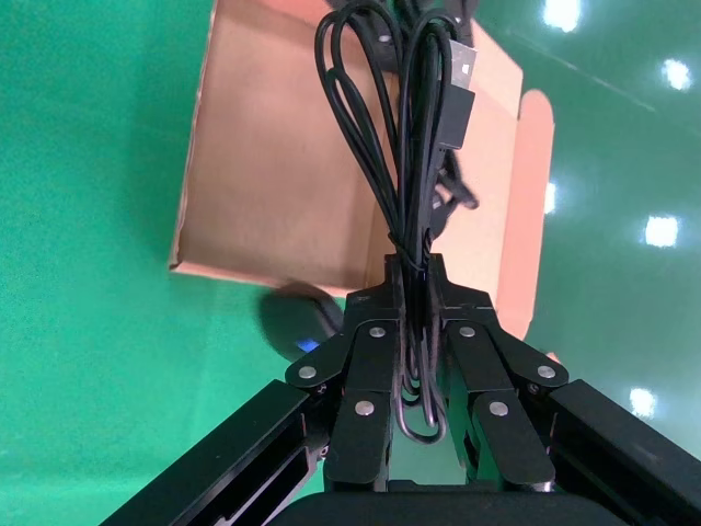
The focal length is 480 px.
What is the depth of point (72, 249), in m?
0.33
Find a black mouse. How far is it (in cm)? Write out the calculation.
Location: (300, 315)
Edge pixels: (267, 338), (327, 293)
Span in the image = √((327 − 267)² + (338 − 293)²) = 75 px
Physical span ≈ 6.2 cm
Distance = focal length × physical span / span in the image = 480 × 6.2 / 75 = 39.7 cm
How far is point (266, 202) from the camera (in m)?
0.39
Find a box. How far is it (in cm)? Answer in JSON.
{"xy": [282, 219], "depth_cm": 39.6}
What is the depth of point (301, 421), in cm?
9.3
